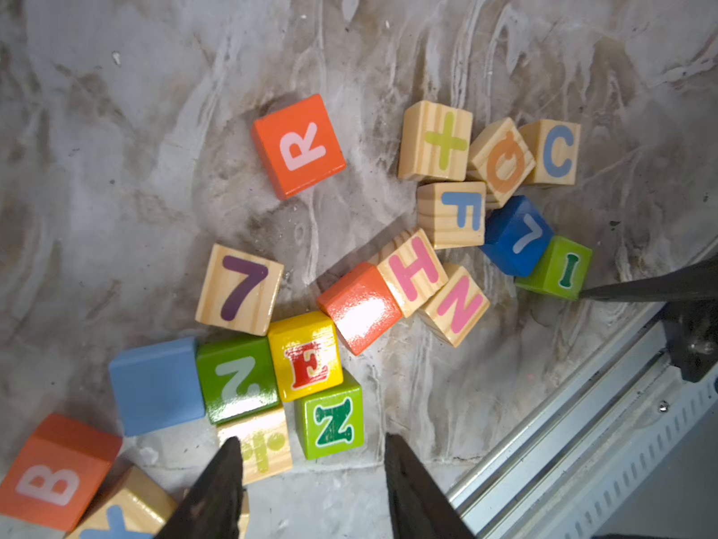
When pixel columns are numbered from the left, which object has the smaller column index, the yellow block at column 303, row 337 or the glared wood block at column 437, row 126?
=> The yellow block.
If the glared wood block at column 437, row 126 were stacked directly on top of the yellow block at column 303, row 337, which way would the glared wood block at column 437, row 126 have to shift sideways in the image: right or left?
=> Left.
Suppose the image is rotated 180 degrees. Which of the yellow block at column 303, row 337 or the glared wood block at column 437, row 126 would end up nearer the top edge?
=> The yellow block.
